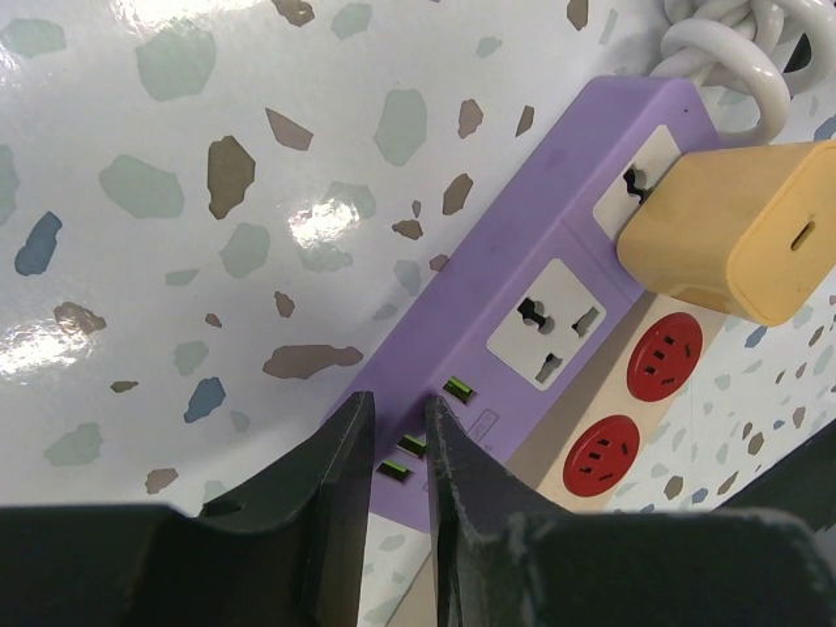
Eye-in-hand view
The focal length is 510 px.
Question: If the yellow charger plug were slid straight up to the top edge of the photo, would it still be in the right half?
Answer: yes

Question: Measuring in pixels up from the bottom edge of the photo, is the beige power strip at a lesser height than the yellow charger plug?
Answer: yes

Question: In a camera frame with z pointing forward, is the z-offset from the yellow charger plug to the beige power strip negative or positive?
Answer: positive

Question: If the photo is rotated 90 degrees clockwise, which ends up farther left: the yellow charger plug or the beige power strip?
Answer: the beige power strip

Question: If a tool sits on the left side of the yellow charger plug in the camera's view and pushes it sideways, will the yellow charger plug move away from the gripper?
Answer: yes

